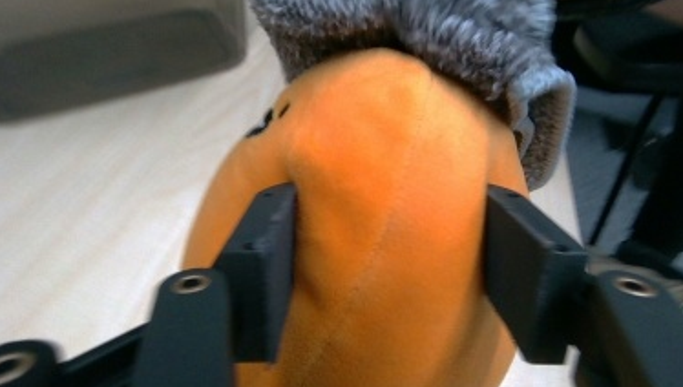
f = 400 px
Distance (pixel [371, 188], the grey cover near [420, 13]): 5.6 cm
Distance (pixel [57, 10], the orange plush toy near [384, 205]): 26.6 cm
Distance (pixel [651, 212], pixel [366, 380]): 48.0 cm
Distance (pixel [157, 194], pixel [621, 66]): 32.1 cm
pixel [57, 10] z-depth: 24.2 cm
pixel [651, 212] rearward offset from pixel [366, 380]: 34.3 cm
